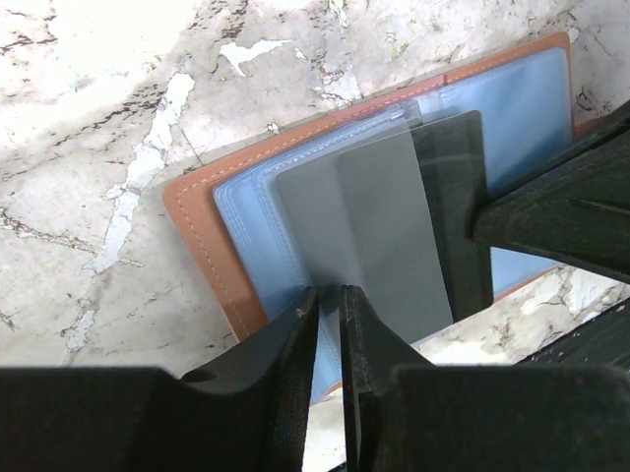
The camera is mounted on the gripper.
What's the distance to the point at (323, 101) from the camera position in m? Answer in JSON.
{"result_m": 0.139}
Which is at a greater distance from the camera, the point at (443, 324) or the point at (253, 150)? Answer in JSON.
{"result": "point at (443, 324)"}
Quick sanity check: the point at (484, 104) more than 0.06 m out from the camera? Answer in JSON.
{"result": true}
From the camera's viewpoint, is the point at (150, 198) closer in than the point at (508, 33)? Answer in JSON.
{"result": true}
Camera-to-point at (358, 207) range in m? Answer in JSON.
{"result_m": 0.143}
